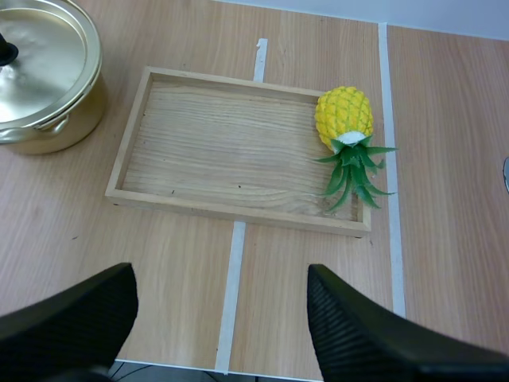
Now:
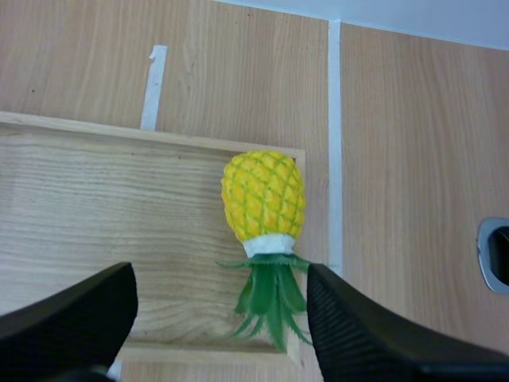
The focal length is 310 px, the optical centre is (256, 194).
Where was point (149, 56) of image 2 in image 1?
[256, 45]
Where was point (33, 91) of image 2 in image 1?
[184, 64]
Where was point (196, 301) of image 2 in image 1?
[295, 191]
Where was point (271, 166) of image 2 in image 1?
[352, 92]
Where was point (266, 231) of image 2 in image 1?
[350, 130]
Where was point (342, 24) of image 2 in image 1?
[388, 25]
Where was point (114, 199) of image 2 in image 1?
[239, 126]
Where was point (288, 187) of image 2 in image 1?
[363, 104]
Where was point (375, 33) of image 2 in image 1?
[412, 31]
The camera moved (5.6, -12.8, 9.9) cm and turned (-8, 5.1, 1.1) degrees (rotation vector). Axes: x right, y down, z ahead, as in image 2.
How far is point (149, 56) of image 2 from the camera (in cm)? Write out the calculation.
Match in image 1: (256, 45)
Lens distortion: small
Corrected for the turn = (256, 45) rotated by (8, -5.1, -1.1) degrees = (224, -13)
Parallax in x = 224 - 149 = 75 px
Pixels from centre = 224 - 256 = -32 px
Depth = (focal length * move right - pixels from centre * move ahead) / parallax = (310 * 5.6 - (-32) * 9.9) / 75 = (1736 - (-316.8)) / 75 = 2052.8 / 75 = 27.4 cm
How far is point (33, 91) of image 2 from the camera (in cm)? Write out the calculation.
Match in image 1: (184, 64)
Lens distortion: small
Corrected for the turn = (184, 64) rotated by (8, -5.1, -1.1) degrees = (144, 7)
Parallax in x = 144 - 33 = 111 px
Pixels from centre = 144 - 256 = -112 px
Depth = (focal length * move right - pixels from centre * move ahead) / parallax = (310 * 5.6 - (-112) * 9.9) / 111 = (1736 - (-1108.8)) / 111 = 2844.8 / 111 = 25.6 cm
